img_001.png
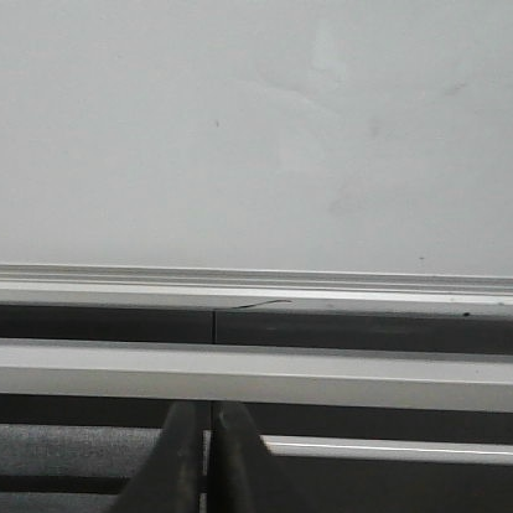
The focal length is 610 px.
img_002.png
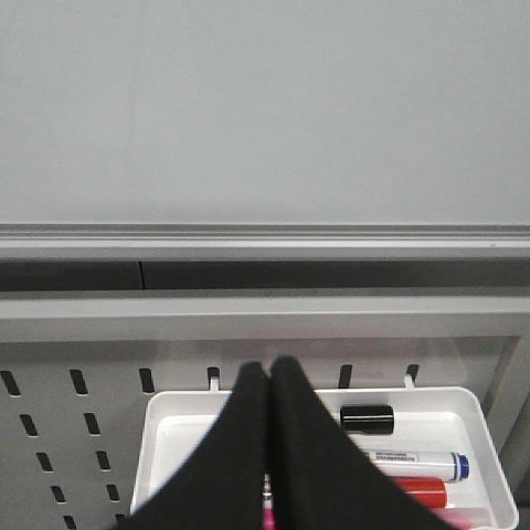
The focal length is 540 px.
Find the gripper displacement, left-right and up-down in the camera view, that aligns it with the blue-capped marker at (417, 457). 8.3 centimetres right and 14.4 centimetres down
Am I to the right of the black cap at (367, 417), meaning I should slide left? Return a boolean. false
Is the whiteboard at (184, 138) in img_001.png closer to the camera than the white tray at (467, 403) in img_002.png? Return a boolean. true
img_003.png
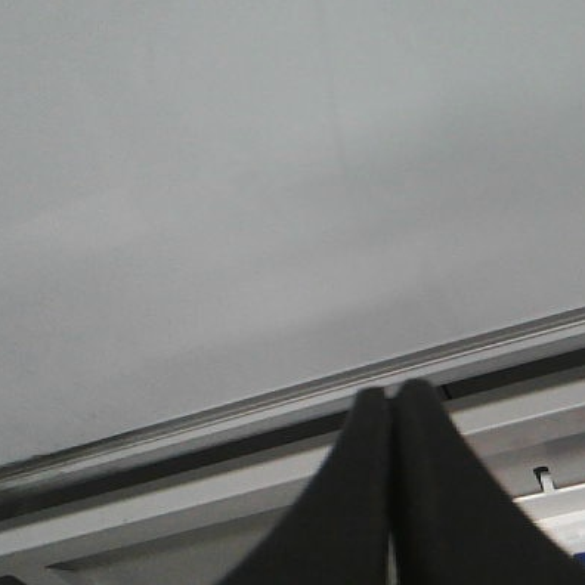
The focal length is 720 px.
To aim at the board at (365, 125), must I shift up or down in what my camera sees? up
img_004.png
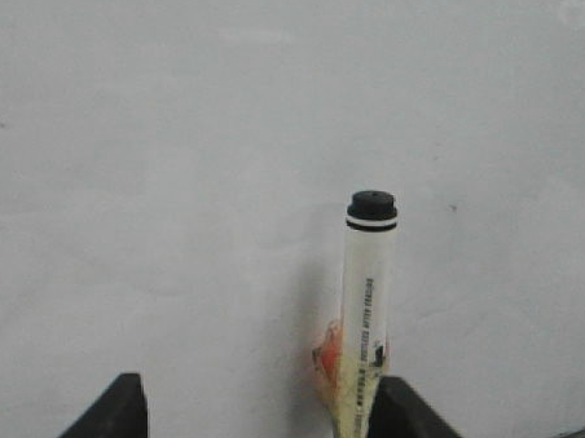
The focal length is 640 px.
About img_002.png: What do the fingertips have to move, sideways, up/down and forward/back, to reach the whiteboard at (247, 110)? 0.9 centimetres left, 4.7 centimetres up and 13.9 centimetres forward
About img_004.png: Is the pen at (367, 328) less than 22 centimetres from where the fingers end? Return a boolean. true
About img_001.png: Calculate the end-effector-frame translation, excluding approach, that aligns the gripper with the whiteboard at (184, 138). 0.6 centimetres left and 4.2 centimetres up
